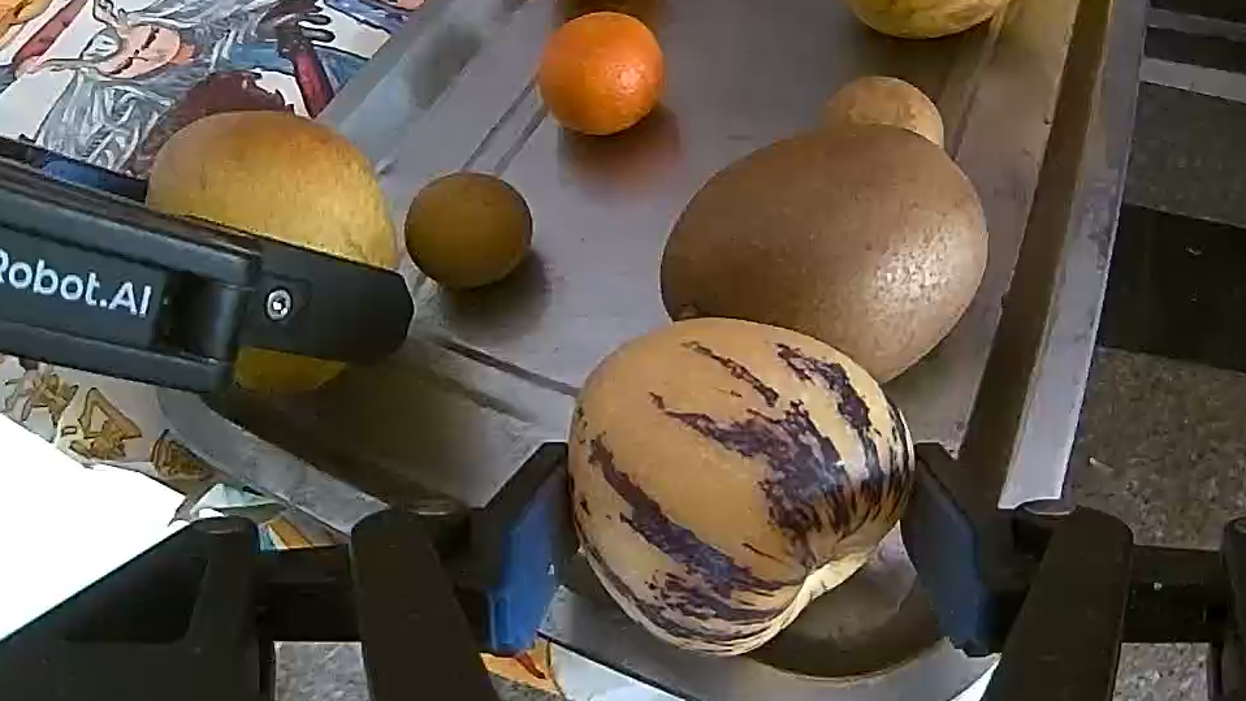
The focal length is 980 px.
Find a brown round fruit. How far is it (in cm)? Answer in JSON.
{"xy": [467, 225], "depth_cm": 21.1}
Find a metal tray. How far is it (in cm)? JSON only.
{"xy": [742, 3], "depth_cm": 28.7}
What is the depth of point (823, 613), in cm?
16.6
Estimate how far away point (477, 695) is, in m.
0.06
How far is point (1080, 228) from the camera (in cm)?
20.7
